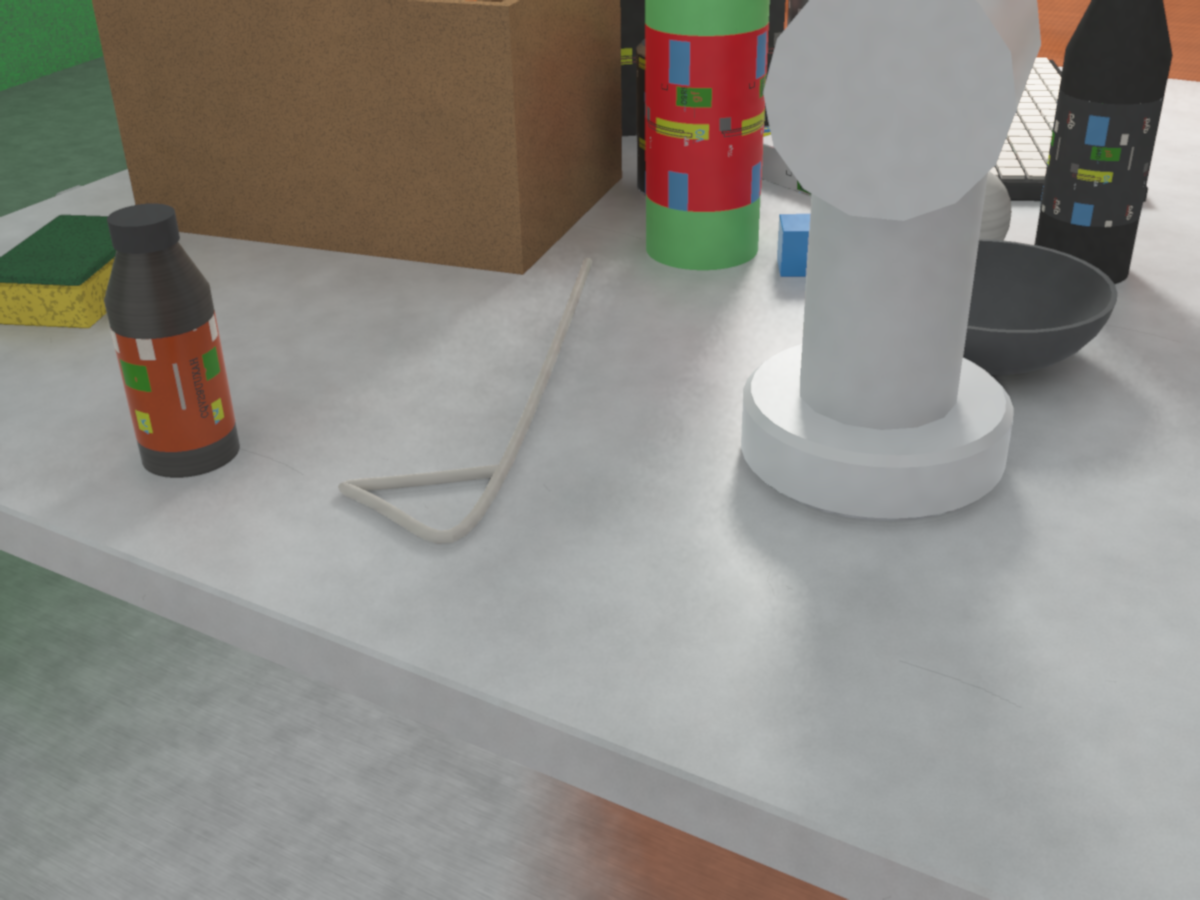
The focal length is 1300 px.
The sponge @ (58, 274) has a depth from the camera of 777 millimeters.
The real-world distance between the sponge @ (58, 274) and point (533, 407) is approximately 315 millimeters.
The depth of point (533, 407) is 684 millimeters.
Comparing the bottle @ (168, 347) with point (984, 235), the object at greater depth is point (984, 235).
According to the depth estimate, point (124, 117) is 896 millimeters from the camera.
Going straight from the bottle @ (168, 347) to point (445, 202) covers 281 millimeters.
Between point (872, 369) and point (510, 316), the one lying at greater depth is point (510, 316).
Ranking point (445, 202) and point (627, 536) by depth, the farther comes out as point (445, 202).
